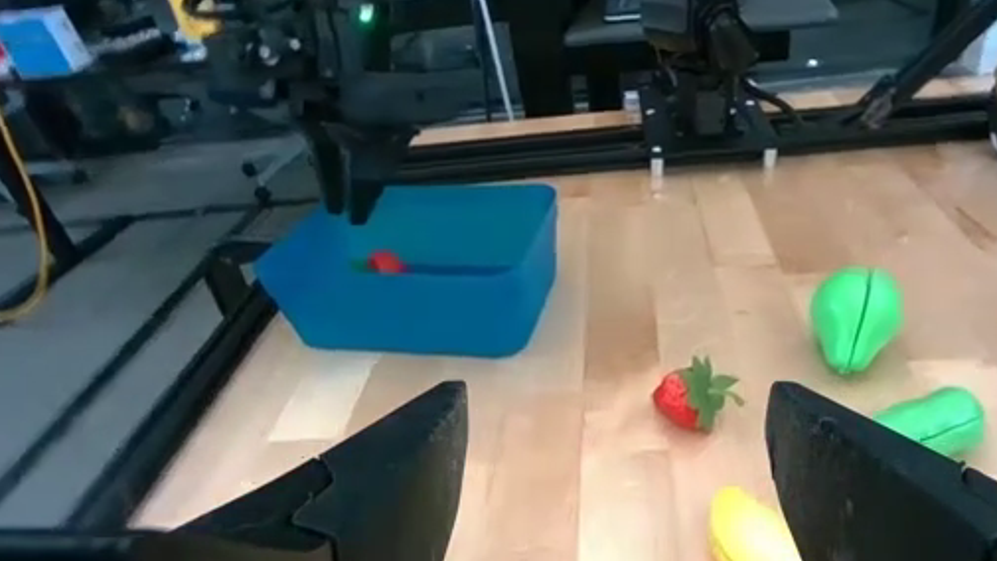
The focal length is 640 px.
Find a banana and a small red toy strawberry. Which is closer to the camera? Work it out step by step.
Banana: pixel (751, 542), depth: about 25.9 cm
Small red toy strawberry: pixel (695, 390), depth: about 33.3 cm
Depths: 25.9 < 33.3
Closer: banana
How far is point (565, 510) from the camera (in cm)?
31.2
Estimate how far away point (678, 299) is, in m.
0.45
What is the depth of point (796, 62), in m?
0.84
